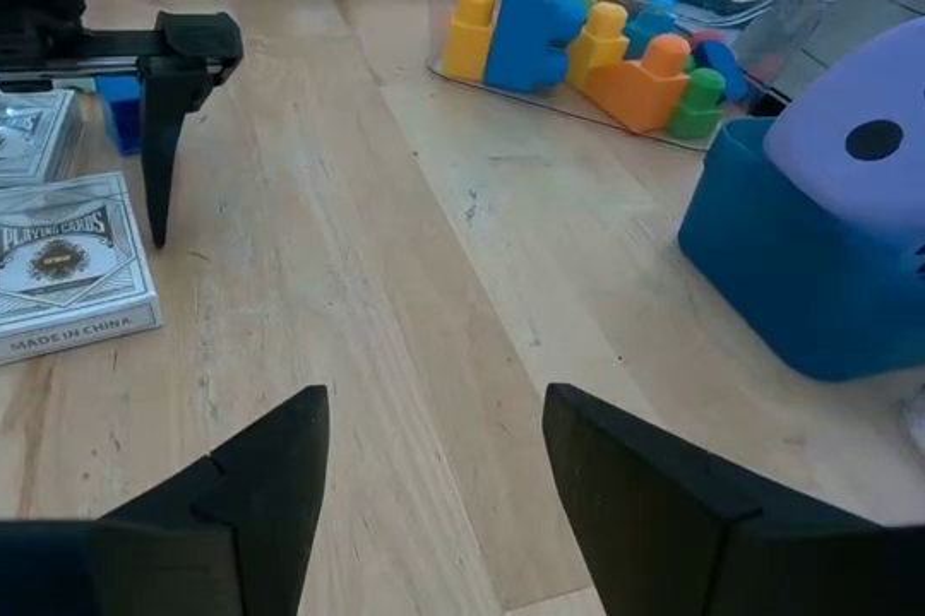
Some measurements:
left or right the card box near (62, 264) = left
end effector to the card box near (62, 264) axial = 120 mm
